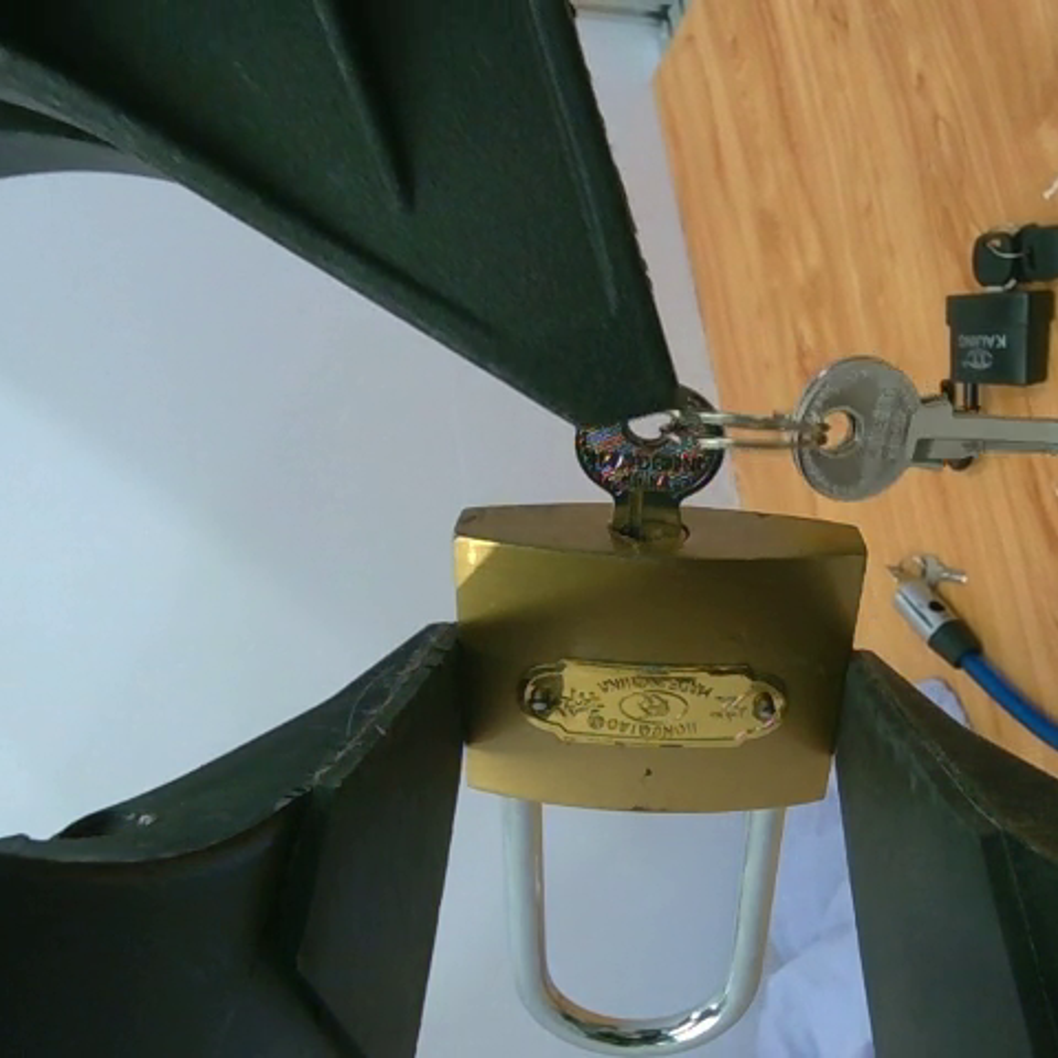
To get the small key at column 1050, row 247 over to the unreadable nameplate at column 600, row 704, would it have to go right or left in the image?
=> Left
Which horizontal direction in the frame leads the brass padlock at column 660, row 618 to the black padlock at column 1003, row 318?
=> Right
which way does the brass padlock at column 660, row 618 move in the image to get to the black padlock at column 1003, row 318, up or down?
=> Up
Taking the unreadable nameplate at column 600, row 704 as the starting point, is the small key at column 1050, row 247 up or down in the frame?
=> Up
